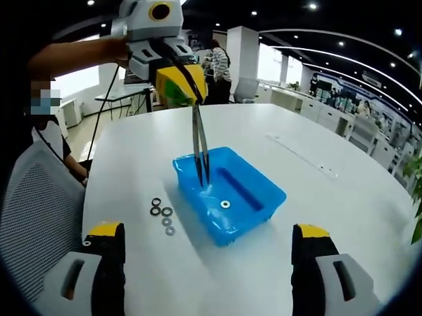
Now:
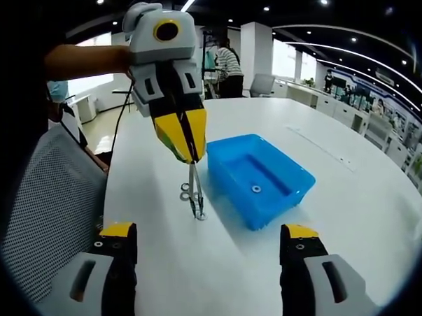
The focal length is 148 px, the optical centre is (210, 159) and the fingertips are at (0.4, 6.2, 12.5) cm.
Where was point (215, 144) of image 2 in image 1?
[185, 159]
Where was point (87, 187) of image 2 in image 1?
[66, 201]
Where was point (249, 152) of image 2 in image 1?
[221, 165]
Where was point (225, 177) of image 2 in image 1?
[193, 193]
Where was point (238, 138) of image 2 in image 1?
[209, 151]
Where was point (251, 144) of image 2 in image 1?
[223, 157]
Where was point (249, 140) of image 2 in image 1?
[221, 154]
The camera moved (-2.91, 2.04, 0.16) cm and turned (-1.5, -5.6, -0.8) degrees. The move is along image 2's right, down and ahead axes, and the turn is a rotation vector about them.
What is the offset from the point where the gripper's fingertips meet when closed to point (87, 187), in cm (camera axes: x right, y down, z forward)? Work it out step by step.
Match in image 1: (66, 201)
Lens distortion: too large to triangulate
Depth by eye ≈ 20.3 cm
Right of the camera ≈ -23.2 cm
Down from the camera ≈ 5.2 cm
From the fingertips = (right, down, depth) - fingertips = (-23.2, 5.2, 20.3) - (0.4, 6.2, 12.5) = (-23.6, -1.0, 7.8) cm
Between the fingers? no
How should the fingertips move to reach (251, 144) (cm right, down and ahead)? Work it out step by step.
Match in image 1: (223, 157)
Lens distortion: too large to triangulate
Depth by eye ≈ 30.9 cm
Right of the camera ≈ 8.8 cm
Down from the camera ≈ -3.3 cm
From the fingertips = (right, down, depth) - fingertips = (8.8, -3.3, 30.9) - (0.4, 6.2, 12.5) = (8.4, -9.5, 18.4) cm
Between the fingers? no
